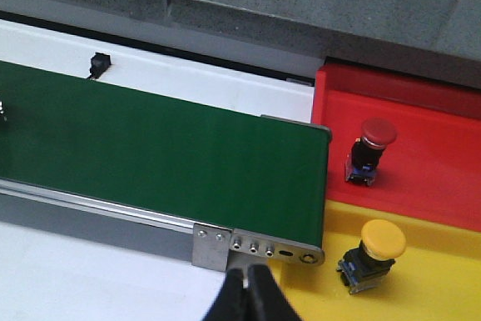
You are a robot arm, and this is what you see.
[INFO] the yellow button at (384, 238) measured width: 0.036 metres
